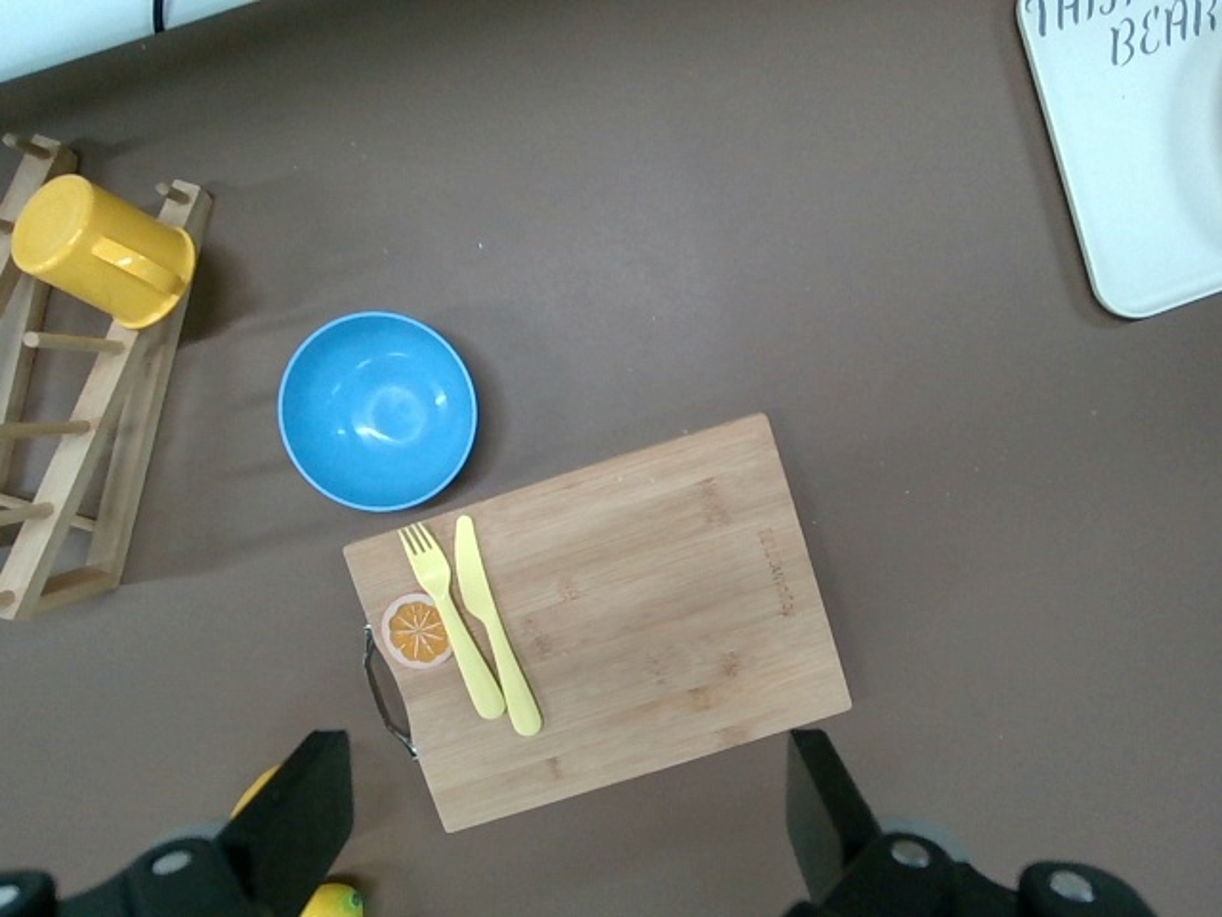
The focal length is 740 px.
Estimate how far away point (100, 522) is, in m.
0.54
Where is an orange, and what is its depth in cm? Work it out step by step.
Location: (413, 631)
Opposite edges: (401, 597), (426, 667)
Span in pixels = sqrt((426 - 401)^2 + (667 - 597)^2) = 74 px
Real span: about 5.6 cm
Depth = focal length * real span / span in pixels = 740 * 5.6 / 74 = 56.0 cm
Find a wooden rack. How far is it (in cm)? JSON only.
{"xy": [117, 411], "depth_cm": 49.9}
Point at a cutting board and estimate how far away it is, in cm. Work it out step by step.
Location: (652, 574)
Opposite edges: (400, 688), (809, 560)
Span in pixels = sqrt((809 - 400)^2 + (688 - 560)^2) = 429 px
Real span: about 31.9 cm
Depth = focal length * real span / span in pixels = 740 * 31.9 / 429 = 55.0 cm
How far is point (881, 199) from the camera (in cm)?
54.1
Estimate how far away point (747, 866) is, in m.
0.58
